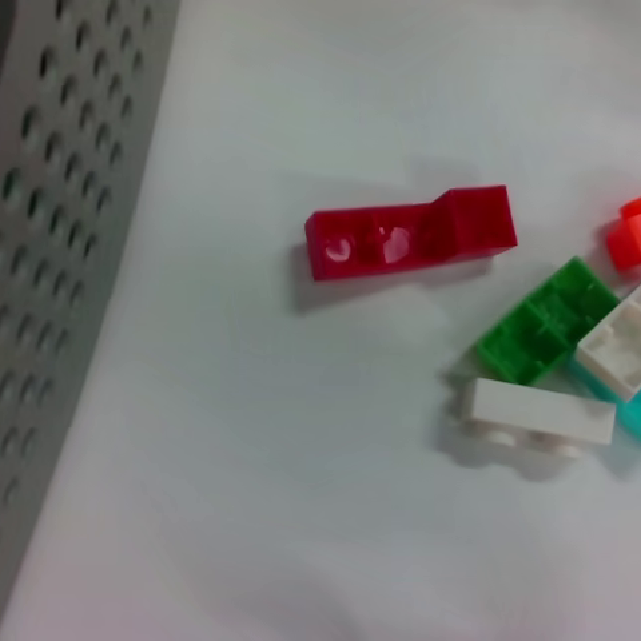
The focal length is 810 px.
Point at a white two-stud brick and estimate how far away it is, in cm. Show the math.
Pixel: (509, 414)
Opposite edges: (465, 406), (612, 433)
Apparent size = sqrt((612 - 465)^2 + (433 - 406)^2) = 149 px
True size: about 3.3 cm
Distance = focal length * true size / apparent size = 810 * 3.3 / 149 = 17.9 cm
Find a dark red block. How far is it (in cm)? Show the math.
Pixel: (369, 241)
Opposite edges: (308, 250), (510, 217)
Apparent size = sqrt((510 - 308)^2 + (250 - 217)^2) = 205 px
True size: about 4.9 cm
Distance = focal length * true size / apparent size = 810 * 4.9 / 205 = 19.4 cm
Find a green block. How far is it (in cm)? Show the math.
Pixel: (544, 327)
Opposite edges: (497, 373), (599, 279)
Apparent size = sqrt((599 - 497)^2 + (373 - 279)^2) = 139 px
True size: about 3.3 cm
Distance = focal length * true size / apparent size = 810 * 3.3 / 139 = 19.2 cm
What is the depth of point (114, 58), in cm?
16.2
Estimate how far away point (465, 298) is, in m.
0.202
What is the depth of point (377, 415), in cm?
19.9
